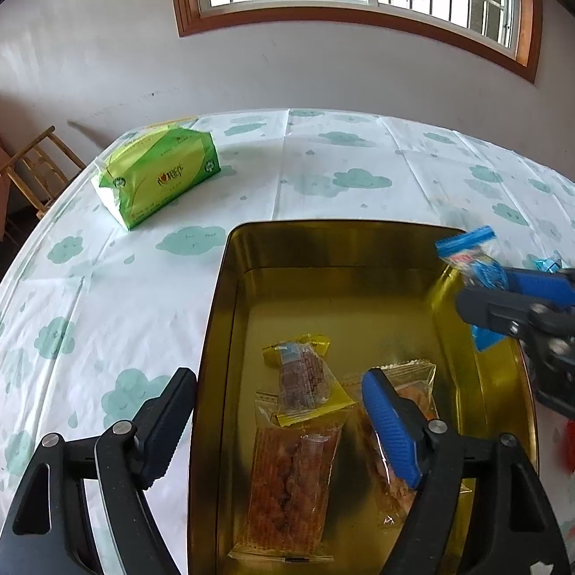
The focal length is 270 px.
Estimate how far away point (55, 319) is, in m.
0.198
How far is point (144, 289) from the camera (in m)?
0.208
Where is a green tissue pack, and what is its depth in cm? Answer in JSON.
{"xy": [163, 160], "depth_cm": 24.0}
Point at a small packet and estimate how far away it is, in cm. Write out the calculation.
Pixel: (311, 392)
Opposite edges: (293, 339), (317, 416)
Apparent size = √((317 - 293)² + (416 - 339)²) = 81 px
True size ≈ 4.4 cm
Distance = focal length × true size / apparent size = 270 × 4.4 / 81 = 14.7 cm
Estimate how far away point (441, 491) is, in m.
0.046
